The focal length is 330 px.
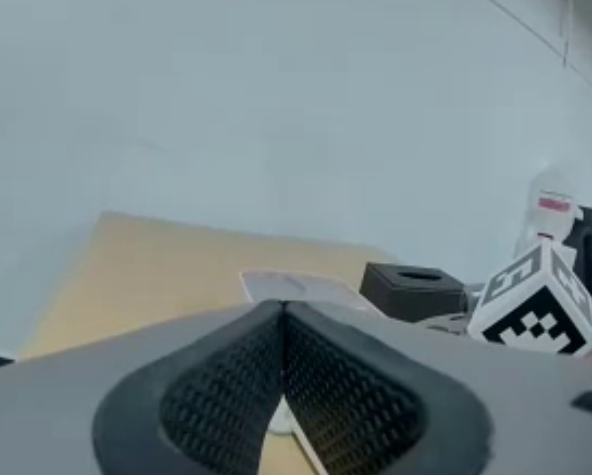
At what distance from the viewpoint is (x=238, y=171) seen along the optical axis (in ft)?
3.588

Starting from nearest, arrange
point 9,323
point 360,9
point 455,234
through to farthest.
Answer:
point 9,323 < point 360,9 < point 455,234

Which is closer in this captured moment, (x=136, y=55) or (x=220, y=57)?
(x=136, y=55)

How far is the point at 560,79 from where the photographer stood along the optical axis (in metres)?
1.741

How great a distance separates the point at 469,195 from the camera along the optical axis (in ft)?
5.211

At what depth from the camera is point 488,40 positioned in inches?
54.47

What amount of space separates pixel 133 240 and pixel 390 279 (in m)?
0.599

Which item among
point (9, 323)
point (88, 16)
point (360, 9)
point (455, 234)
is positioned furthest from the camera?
point (455, 234)

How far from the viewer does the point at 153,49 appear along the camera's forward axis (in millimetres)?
862

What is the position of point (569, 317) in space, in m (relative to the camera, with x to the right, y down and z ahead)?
(0.167, 0.059, 0.180)

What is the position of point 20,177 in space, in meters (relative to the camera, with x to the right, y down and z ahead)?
(-0.859, -0.135, 0.835)

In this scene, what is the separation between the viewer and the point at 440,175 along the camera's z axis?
1470 mm

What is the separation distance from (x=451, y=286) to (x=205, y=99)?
0.882 meters

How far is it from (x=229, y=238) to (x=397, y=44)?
1.033m

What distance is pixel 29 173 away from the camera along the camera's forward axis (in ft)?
2.762

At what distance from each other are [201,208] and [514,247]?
1.874 m

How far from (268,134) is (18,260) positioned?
3.131 ft

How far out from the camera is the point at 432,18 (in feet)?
3.975

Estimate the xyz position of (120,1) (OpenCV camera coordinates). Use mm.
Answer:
(-562, -711, 768)

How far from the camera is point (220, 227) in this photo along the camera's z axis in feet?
3.711

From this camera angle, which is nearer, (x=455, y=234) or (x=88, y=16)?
(x=88, y=16)

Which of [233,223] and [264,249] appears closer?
[264,249]

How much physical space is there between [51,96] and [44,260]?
52.9 centimetres
